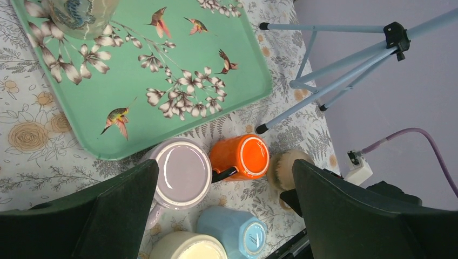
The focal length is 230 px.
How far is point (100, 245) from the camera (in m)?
0.082
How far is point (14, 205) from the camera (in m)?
0.282
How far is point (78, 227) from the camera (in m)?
0.070
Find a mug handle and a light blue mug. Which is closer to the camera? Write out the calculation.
Mug handle: pixel (229, 172), depth ≈ 39.8 cm
Light blue mug: pixel (236, 227), depth ≈ 34.7 cm
Compare the depths: 34.7 < 39.8
Closer to the camera: light blue mug
